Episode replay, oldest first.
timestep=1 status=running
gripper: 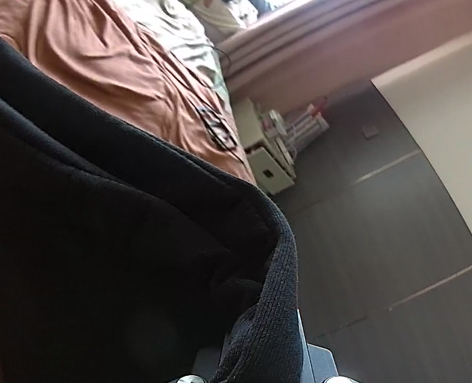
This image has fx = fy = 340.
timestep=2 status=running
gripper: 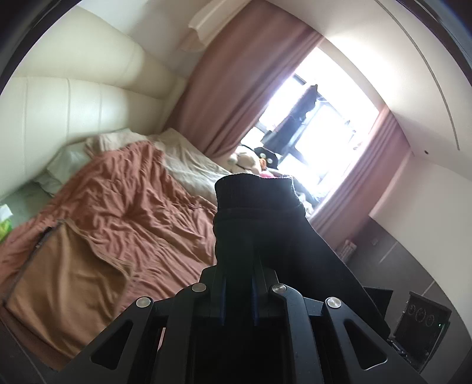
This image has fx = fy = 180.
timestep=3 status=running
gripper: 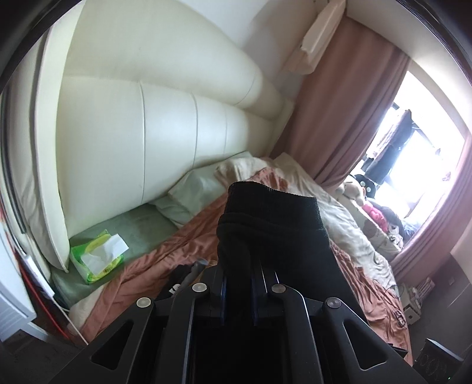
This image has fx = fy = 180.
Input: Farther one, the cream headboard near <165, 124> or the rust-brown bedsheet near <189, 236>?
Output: rust-brown bedsheet
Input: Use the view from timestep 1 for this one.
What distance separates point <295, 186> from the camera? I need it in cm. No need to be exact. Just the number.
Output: 193
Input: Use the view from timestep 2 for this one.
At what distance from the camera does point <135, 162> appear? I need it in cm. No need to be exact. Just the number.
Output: 69
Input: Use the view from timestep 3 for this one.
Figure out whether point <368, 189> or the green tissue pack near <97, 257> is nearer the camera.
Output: green tissue pack near <97, 257>
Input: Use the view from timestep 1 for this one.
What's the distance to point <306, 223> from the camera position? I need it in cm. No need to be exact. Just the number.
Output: 181
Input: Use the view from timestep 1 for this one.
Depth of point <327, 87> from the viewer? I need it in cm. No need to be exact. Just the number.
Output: 186
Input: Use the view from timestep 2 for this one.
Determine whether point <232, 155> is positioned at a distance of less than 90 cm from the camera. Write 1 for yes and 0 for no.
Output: 0
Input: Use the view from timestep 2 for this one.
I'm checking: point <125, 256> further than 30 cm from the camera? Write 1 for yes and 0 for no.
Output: 1
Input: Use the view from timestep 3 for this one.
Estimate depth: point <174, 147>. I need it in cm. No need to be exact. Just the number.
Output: 49
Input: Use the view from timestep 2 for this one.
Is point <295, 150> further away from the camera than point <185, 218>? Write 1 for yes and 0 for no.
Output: 1
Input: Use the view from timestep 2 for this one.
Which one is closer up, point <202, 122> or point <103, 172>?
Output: point <103, 172>
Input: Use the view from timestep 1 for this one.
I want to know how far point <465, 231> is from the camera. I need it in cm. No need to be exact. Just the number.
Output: 139
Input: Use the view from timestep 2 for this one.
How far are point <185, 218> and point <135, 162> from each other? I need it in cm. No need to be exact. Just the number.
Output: 35
